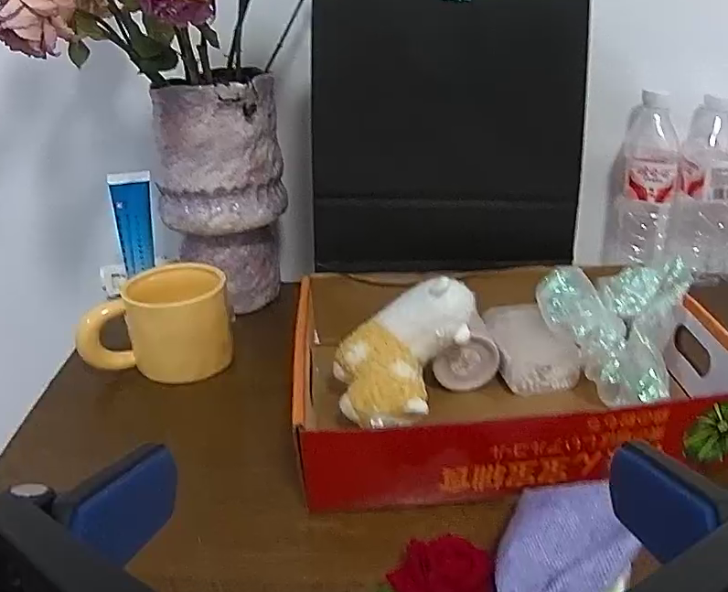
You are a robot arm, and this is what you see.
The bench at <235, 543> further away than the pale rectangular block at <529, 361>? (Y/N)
N.

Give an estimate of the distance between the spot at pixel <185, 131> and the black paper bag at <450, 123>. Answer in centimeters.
24

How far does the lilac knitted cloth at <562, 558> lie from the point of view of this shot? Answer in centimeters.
33

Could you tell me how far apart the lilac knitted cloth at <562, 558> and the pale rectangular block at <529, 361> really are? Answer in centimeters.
23

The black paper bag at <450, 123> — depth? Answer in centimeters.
60

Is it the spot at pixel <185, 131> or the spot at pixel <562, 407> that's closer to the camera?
spot at pixel <562, 407>

